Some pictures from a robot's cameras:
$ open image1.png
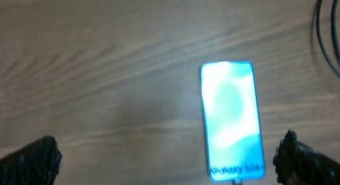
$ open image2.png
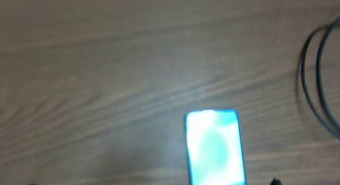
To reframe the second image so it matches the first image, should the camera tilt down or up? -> down
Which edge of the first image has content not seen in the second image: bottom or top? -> bottom
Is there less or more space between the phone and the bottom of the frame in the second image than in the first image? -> less
